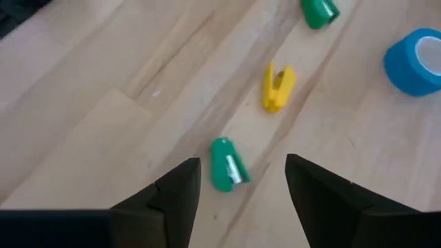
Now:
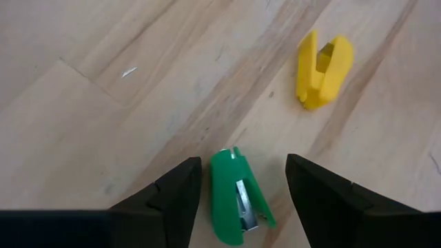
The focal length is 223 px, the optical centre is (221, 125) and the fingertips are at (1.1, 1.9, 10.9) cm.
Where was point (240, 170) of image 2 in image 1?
[230, 150]
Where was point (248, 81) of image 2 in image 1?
[232, 95]
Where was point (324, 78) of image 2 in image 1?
[277, 93]
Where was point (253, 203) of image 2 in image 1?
[238, 169]
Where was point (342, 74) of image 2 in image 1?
[288, 91]
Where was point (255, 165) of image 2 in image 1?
[239, 147]
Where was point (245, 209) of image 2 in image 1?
[232, 171]
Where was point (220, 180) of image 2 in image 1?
[217, 155]
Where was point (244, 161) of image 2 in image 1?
[232, 145]
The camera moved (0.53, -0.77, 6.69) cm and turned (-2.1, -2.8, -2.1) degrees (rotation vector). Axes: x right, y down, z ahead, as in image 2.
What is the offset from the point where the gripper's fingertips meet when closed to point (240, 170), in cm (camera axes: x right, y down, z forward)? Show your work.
Same point in image 1: (230, 150)
Lens distortion: small
Corrected for the turn = (230, 150) rotated by (2.1, 2.8, 2.1) degrees = (240, 142)
Parallax in y = 142 - 170 = -28 px
Pixels from centre = 142 - 125 = 17 px
Depth = (focal length × move down - pixels from centre × move ahead) / parallax = (223 × (-0.77) - 17 × 6.69) / (-28) = (-171.71 - 113.73) / (-28) = -285.44 / (-28) = 10.2 cm
Right of the camera = (x - centre x) × depth / focal length = (240 - 221) × 10.2 / 223 = 0.9 cm
Down from the camera = (y - centre y) × depth / focal length = (170 - 125) × 10.2 / 223 = 2.1 cm
Offset = (right, down, depth) - fingertips = (0.9, 2.1, 10.2) - (1.1, 1.9, 10.9) = (-0.2, 0.2, -0.7) cm
Is that point where the fingertips would close? yes
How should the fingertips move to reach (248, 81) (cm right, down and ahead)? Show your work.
Same point in image 1: (232, 95)
Lens distortion: small
Corrected for the turn = (232, 95) rotated by (2.1, 2.8, 2.1) degrees = (244, 87)
Parallax in y = 87 - 81 = 6 px, too small to triangulate
Depth by eye ≈ 11.9 cm
Right of the camera = (x - centre x) × depth / focal length = (248 - 221) × 11.9 / 223 = 1.4 cm
Down from the camera = (y - centre y) × depth / focal length = (81 - 125) × 11.9 / 223 = -2.3 cm
Offset = (right, down, depth) - fingertips = (1.4, -2.3, 11.9) - (1.1, 1.9, 10.9) = (0.3, -4.2, 1.0) cm
Is that point where the fingertips would close? no
